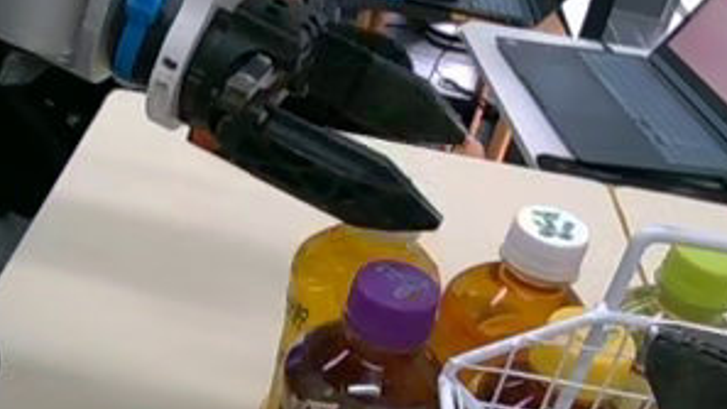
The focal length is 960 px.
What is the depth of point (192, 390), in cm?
46.7
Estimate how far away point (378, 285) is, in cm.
30.2
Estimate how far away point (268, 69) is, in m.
0.335
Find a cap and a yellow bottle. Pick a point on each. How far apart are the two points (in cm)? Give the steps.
Cap: pixel (392, 300), depth ≈ 29.9 cm
Yellow bottle: pixel (334, 255), depth ≈ 35.4 cm
Difference across the image ≈ 2.0 cm
Depth difference = 35.4 − 29.9 = 5.5 cm
Total distance = √(difference across the image² + depth difference²) = √(2.0² + 5.5²) = 5.9 cm
